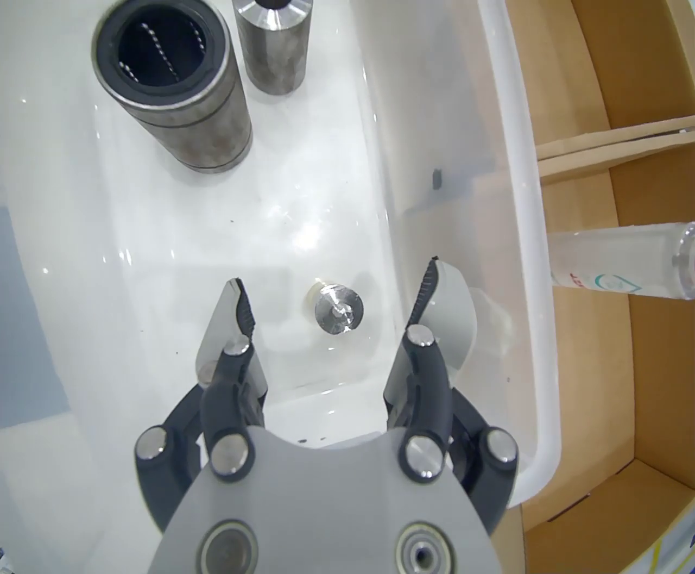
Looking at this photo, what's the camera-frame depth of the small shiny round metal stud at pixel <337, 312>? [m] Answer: 0.128 m
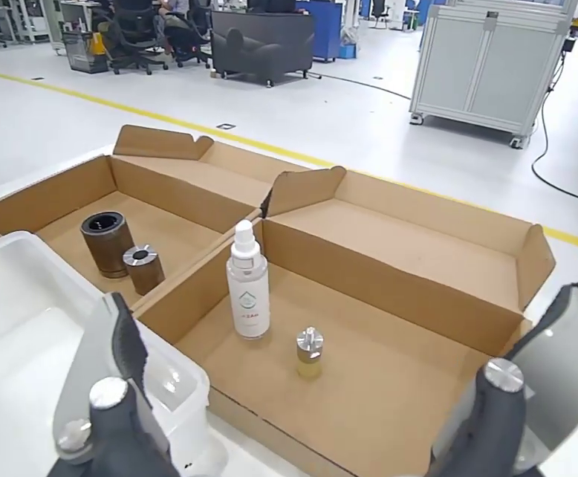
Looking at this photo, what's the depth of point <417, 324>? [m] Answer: 0.398 m
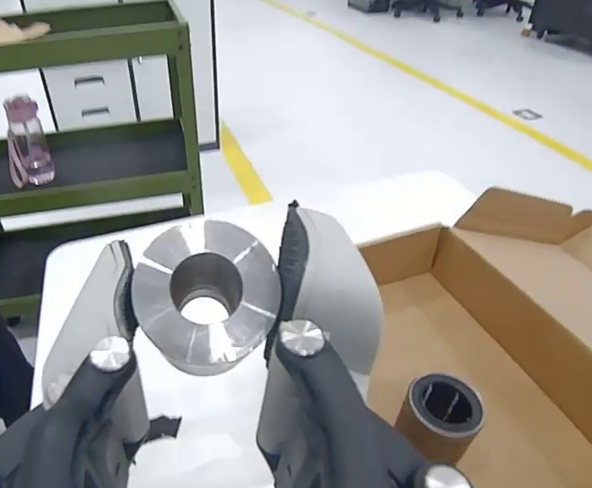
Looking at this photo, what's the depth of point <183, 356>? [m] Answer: 0.098 m
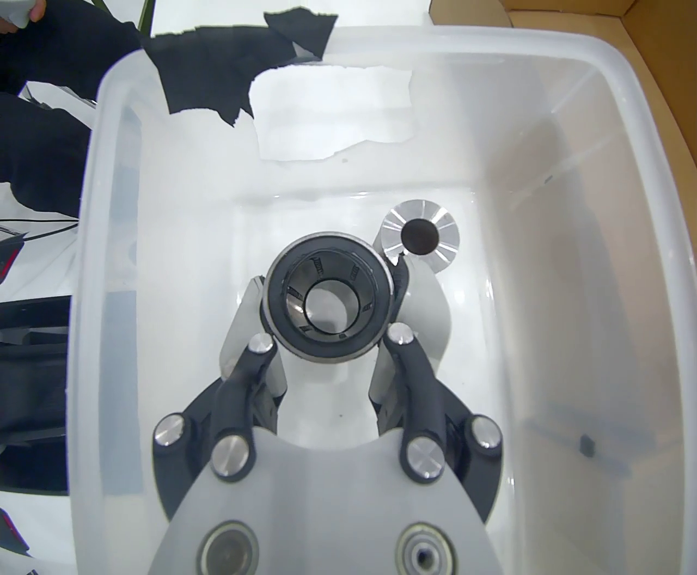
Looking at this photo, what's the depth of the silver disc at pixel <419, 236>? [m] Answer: 0.123 m
